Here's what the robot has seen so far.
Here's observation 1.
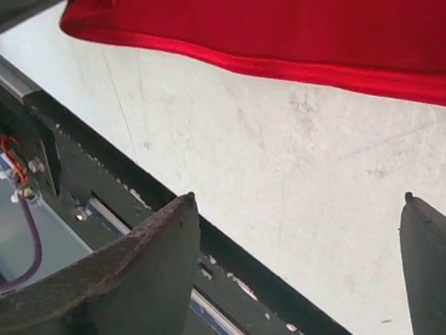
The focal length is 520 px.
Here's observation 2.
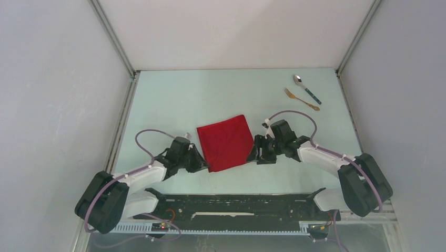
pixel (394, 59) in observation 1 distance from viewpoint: 0.154 m.
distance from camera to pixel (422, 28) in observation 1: 0.142 m.
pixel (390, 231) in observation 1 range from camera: 0.195 m.
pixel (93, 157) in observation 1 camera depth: 0.386 m.
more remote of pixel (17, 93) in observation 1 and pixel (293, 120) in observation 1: Pixel (17, 93) in observation 1.
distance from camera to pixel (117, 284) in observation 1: 0.088 m.
